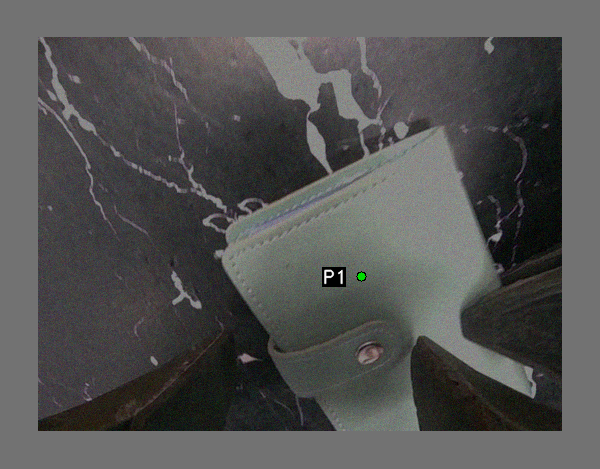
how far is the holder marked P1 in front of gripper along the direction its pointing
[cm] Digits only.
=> 1.3
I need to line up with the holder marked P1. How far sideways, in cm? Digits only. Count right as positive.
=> 1.3
